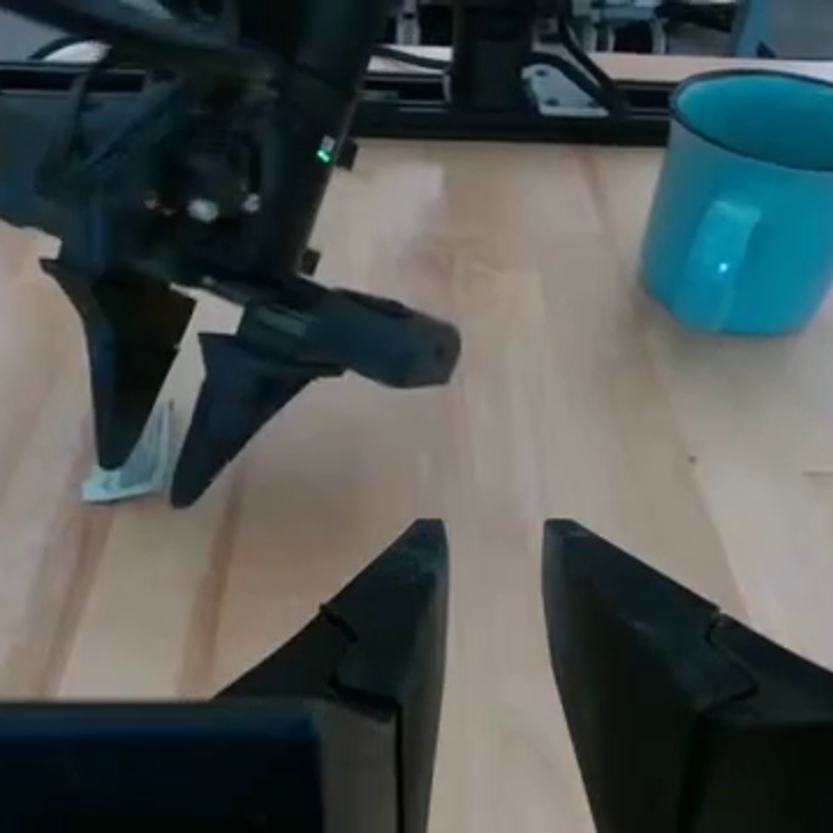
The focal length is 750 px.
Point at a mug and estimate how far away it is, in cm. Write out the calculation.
Location: (817, 130)
Edges: (751, 333), (804, 77)
Span in pixels = √((804 − 751)² + (333 − 77)²) = 261 px
Physical span ≈ 13.2 cm
Distance from the camera = focal length × physical span ÷ span in pixels = 750 × 13.2 ÷ 261 = 37.9 cm
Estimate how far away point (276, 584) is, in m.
0.267
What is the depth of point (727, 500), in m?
0.304
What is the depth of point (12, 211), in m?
0.244
